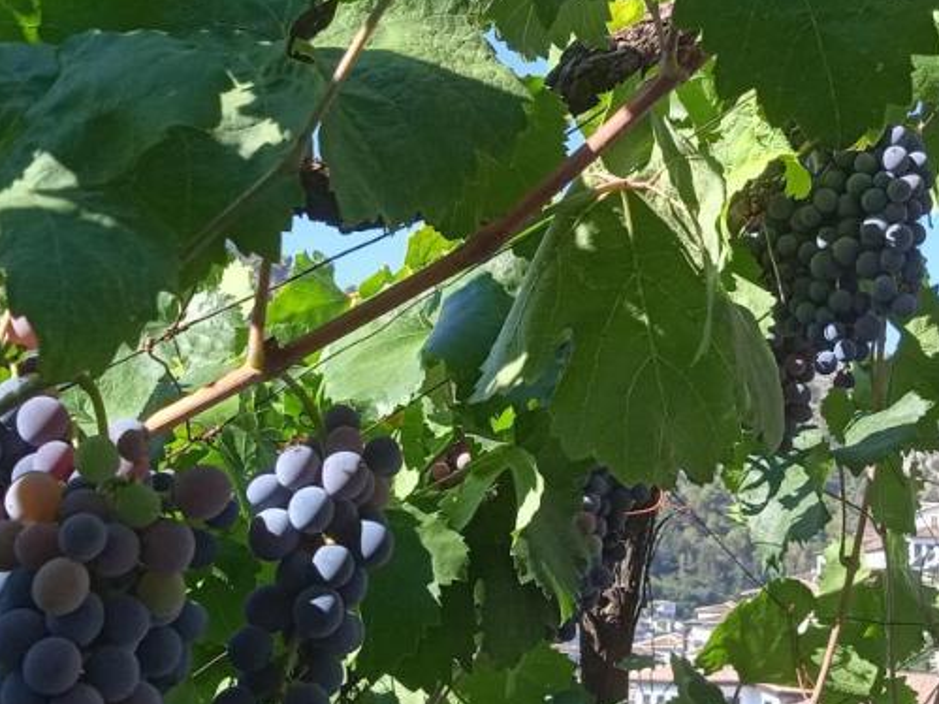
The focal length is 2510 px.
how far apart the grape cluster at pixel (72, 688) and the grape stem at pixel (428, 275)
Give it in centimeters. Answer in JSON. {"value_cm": 16.1}
